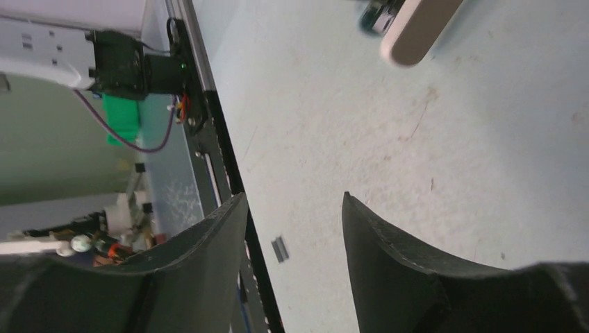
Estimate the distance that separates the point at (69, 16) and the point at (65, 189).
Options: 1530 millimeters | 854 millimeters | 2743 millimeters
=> 1530 millimeters
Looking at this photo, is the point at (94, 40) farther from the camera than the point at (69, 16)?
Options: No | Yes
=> No
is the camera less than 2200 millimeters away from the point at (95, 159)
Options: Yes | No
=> Yes
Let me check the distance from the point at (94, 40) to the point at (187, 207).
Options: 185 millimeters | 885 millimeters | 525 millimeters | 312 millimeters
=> 312 millimeters
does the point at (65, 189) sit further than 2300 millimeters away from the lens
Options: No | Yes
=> No
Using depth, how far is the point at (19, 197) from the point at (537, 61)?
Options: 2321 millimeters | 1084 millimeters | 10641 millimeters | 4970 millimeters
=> 2321 millimeters
